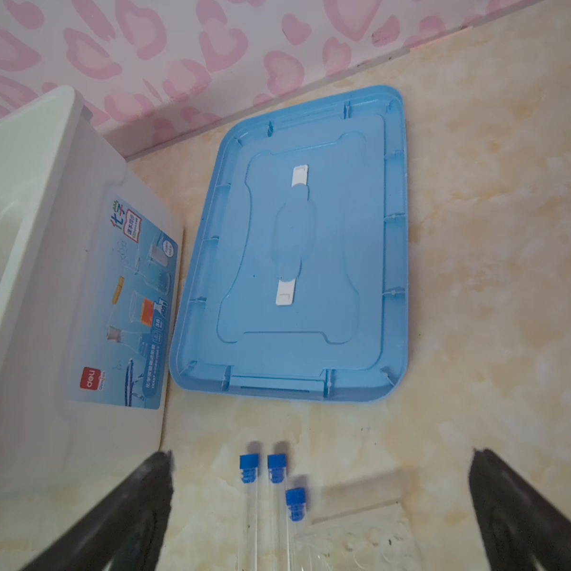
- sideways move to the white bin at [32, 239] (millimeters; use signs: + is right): -195
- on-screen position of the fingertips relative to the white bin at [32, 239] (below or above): below
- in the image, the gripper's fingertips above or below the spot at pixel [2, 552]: above
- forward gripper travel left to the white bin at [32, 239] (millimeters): 150
